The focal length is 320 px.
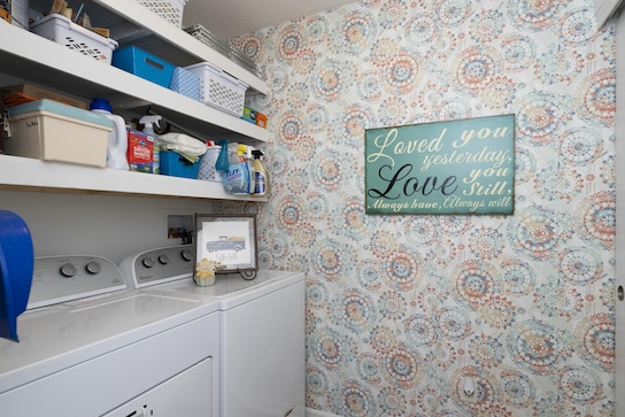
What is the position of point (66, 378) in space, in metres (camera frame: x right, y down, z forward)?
(-0.63, 0.44, 0.86)

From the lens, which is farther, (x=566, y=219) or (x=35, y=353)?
(x=566, y=219)

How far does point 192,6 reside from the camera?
197 cm

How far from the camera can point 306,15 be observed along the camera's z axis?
205 centimetres

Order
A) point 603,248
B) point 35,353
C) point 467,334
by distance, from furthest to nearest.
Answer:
point 467,334
point 603,248
point 35,353

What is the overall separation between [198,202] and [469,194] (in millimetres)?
1721

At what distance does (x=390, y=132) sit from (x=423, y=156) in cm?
23

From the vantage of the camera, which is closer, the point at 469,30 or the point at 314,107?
the point at 469,30

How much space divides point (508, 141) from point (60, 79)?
198cm

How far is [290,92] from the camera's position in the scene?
2.11m

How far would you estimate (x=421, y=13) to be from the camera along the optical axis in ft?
5.69

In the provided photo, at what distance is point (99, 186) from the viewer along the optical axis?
124 cm

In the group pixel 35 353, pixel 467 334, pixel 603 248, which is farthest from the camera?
pixel 467 334

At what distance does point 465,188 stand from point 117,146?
1603 mm

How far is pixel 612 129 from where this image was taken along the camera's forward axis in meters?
1.35

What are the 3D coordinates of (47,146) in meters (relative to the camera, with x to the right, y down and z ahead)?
(-0.82, -0.19, 1.07)

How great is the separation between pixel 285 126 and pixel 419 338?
4.97ft

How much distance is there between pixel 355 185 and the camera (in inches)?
74.5

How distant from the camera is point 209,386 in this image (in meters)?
1.29

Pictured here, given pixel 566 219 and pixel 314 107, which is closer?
pixel 566 219

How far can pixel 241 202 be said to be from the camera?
89.4 inches

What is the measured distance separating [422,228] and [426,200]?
0.15 m

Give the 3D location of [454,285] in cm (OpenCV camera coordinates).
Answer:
(75, 41, 163)
